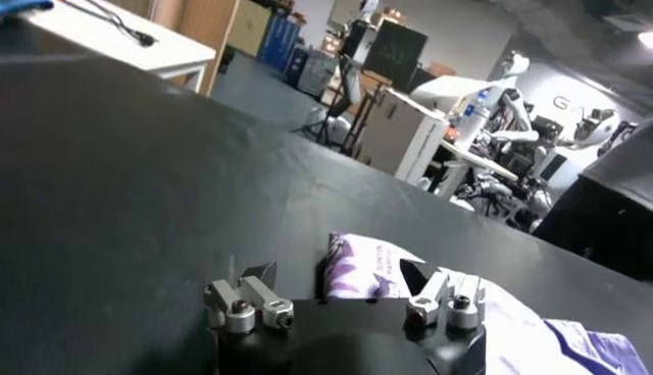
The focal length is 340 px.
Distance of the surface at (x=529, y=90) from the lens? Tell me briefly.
Approximately 5.846 m.

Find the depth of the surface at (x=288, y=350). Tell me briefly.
0.126 m, roughly.

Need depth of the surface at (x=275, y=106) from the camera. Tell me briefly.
Estimated at 4.252 m.

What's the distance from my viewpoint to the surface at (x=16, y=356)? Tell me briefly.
Approximately 0.137 m.

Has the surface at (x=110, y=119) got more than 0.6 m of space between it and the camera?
No

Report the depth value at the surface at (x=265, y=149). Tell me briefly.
0.462 m.

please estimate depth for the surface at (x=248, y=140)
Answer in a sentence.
The depth is 0.466 m.

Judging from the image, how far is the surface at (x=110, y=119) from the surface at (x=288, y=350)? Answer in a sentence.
It's about 0.335 m.

